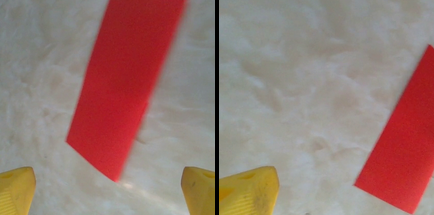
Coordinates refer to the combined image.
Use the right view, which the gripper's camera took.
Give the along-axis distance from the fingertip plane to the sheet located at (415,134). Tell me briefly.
That'd be 0.142 meters.

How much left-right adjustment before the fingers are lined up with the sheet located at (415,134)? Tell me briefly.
Maybe 0.073 meters right.

